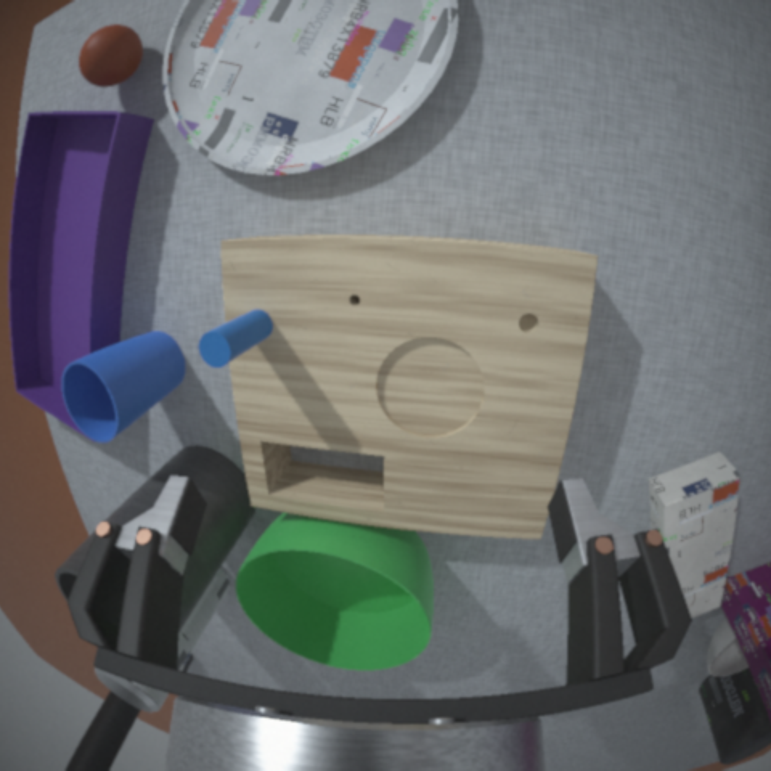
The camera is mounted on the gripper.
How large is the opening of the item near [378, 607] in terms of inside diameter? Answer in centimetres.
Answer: Around 11.9 cm
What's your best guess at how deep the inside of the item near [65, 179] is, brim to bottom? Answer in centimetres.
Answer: Around 2.8 cm
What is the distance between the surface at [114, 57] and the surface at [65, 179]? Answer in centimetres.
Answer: Around 9.9 cm
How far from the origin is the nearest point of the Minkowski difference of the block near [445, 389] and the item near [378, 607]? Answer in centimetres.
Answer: Around 0.6 cm
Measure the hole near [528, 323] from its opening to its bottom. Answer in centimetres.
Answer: Around 0.5 cm
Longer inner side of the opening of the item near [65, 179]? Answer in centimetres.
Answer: Around 20.5 cm
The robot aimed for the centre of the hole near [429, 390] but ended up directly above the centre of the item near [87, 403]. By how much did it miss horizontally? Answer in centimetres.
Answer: Around 16.8 cm
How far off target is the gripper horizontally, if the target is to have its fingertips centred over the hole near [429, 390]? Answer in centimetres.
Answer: Around 1.1 cm
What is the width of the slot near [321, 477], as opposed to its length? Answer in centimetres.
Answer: Around 3.3 cm
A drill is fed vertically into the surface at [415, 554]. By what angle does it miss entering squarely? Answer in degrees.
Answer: Around 83°
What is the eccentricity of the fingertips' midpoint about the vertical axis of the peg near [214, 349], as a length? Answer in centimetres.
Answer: Around 7.1 cm
